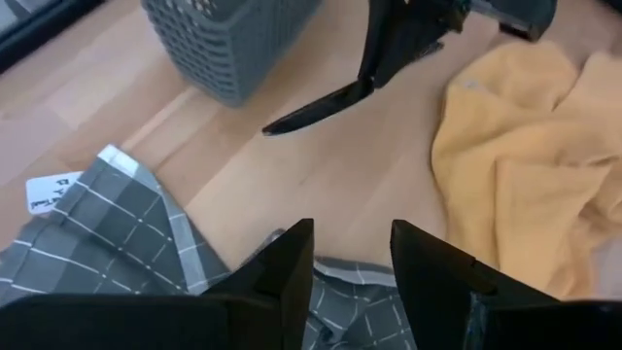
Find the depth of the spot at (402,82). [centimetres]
38.7 cm, roughly.

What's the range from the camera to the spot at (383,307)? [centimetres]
About 29.1 cm from the camera.

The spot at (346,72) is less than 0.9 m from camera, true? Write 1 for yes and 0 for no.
1

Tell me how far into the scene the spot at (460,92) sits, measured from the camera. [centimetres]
Around 37.4 cm.

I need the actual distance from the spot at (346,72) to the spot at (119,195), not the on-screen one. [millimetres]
Approximately 283 mm.

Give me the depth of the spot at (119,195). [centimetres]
Roughly 30.8 cm.

